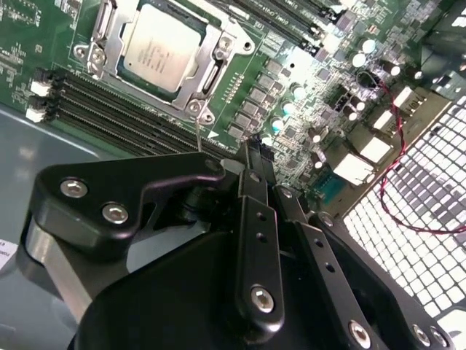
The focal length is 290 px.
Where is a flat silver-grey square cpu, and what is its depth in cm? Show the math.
Pixel: (164, 45)
Edges: (144, 79), (176, 19)
Apparent size = √((176 − 144)² + (79 − 19)²) = 68 px
True size ≈ 4.2 cm
Distance from the camera = focal length × true size ÷ apparent size = 290 × 4.2 ÷ 68 = 17.9 cm
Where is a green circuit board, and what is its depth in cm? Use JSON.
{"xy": [291, 95], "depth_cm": 20.0}
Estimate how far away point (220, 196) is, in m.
0.110
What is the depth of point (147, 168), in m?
0.092
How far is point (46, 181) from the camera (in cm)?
6.8
